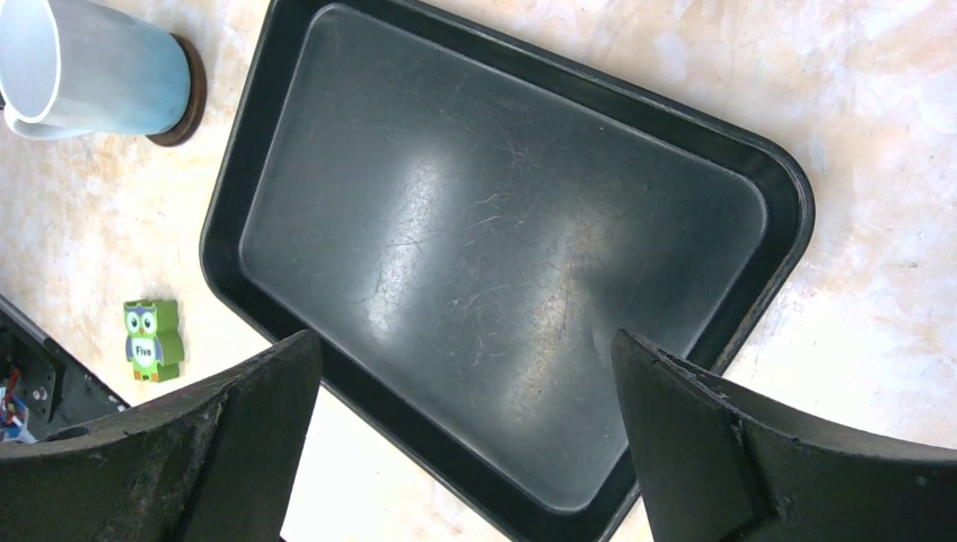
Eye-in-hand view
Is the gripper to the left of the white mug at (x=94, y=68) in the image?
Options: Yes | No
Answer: No
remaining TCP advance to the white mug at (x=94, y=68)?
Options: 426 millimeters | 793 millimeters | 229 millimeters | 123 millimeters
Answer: 229 millimeters
